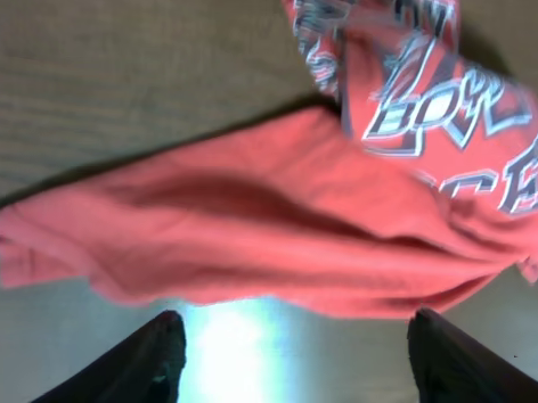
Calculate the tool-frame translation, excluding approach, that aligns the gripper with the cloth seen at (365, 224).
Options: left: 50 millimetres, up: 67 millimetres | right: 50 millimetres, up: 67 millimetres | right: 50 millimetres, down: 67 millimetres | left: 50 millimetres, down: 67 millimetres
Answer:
right: 50 millimetres, down: 67 millimetres
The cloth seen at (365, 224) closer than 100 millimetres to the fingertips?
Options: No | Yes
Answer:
No
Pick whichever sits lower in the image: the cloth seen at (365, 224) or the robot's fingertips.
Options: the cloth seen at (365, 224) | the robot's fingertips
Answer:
the robot's fingertips
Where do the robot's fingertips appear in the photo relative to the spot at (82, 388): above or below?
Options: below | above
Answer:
above
